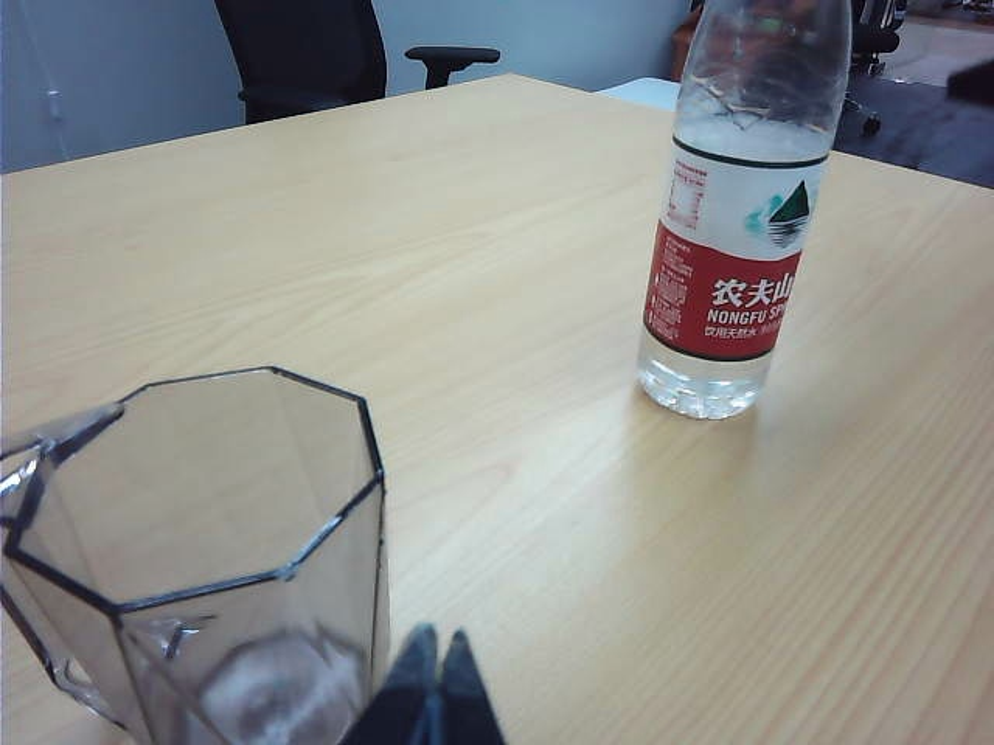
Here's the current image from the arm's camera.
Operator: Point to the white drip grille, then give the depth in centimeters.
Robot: I don't see a white drip grille.
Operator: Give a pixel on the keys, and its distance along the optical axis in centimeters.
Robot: I don't see the keys anywhere in the frame.
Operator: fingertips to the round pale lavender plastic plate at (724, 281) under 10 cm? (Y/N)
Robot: I don't see the round pale lavender plastic plate anywhere in the frame.
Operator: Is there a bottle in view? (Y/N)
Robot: Y
